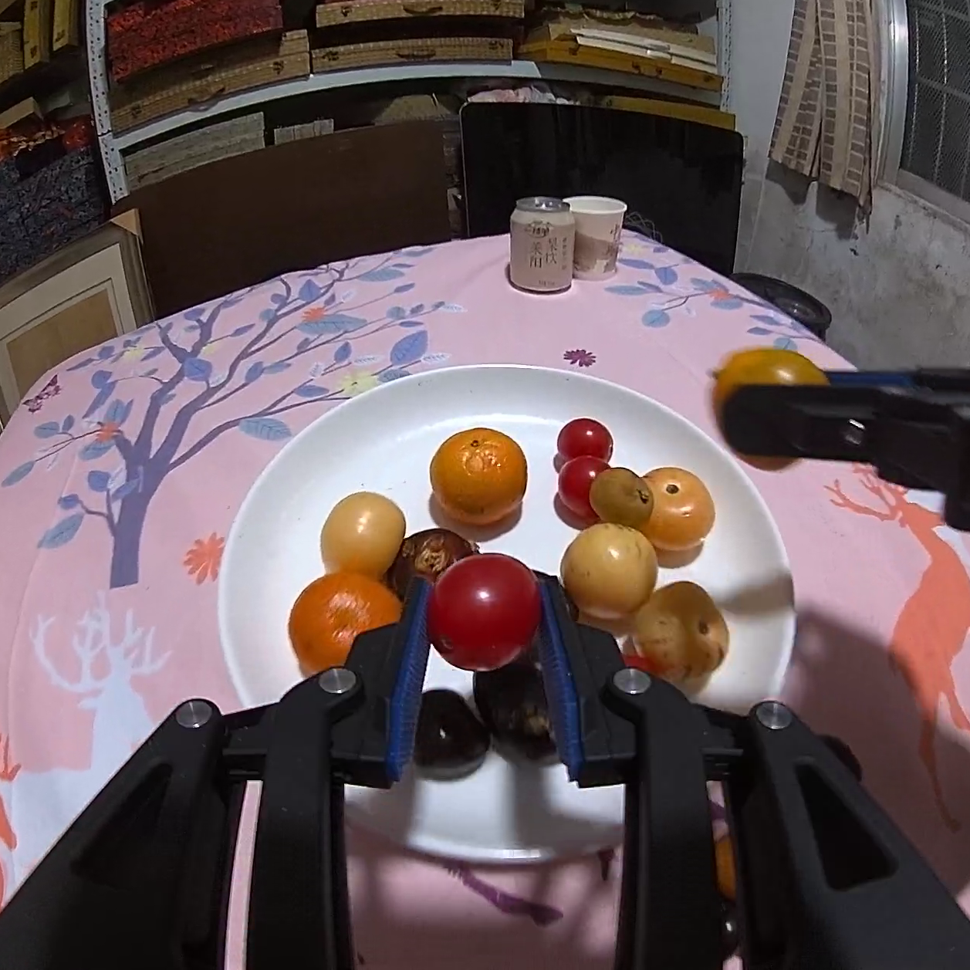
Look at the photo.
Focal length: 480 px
**Question:** Suppose the robot wants the white plate at (x=336, y=446) dead centre in its view. Should it rotate the camera right or left?
**Answer:** left

**Question:** Is the list [the mandarin at (x=345, y=623), the drink can at (x=542, y=243)] already sorted by image x from smallest to largest, with x growing rightward?
**Answer:** yes

**Question:** Which would use up more space in a suitcase: the red cherry tomato at (x=484, y=621) or the drink can at (x=542, y=243)?
**Answer:** the drink can

**Question:** If a report wrongly lists one of the red cherry tomato at (x=484, y=621) or the drink can at (x=542, y=243) as the larger, which one does it list?
**Answer:** the red cherry tomato

**Question:** Which of the red cherry tomato at (x=484, y=621) or the drink can at (x=542, y=243) has the larger y coordinate if y increases upward in the image?
**Answer:** the drink can

**Question:** Sweeping across the image from its left edge, which of the drink can at (x=542, y=243) or the mandarin at (x=345, y=623) would the gripper draw level with first?
**Answer:** the mandarin

